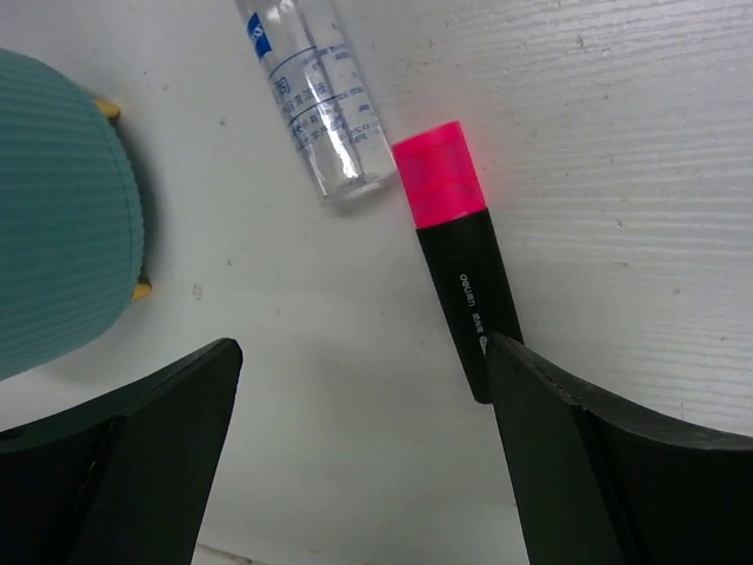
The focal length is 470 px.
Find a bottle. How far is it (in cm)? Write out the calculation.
Location: (317, 100)
Edge pixels: (279, 107), (360, 72)
Span in the image = √((360 - 279)² + (107 - 72)²) = 88 px
True span ≈ 3.1 cm
Distance = focal length × true span / span in the image = 470 × 3.1 / 88 = 16.6 cm
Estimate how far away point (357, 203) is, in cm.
19.1
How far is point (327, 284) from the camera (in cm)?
20.5
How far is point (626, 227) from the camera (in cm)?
15.8
